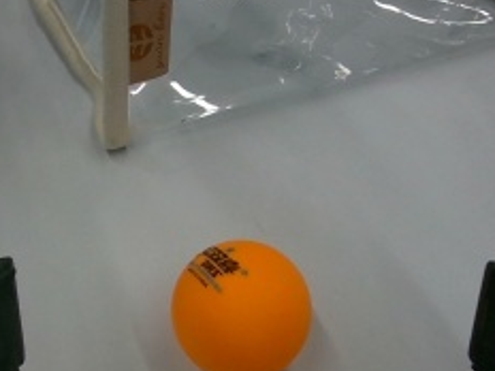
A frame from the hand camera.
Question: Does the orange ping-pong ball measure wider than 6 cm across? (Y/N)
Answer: N

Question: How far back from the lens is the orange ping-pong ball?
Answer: ~11.5 cm

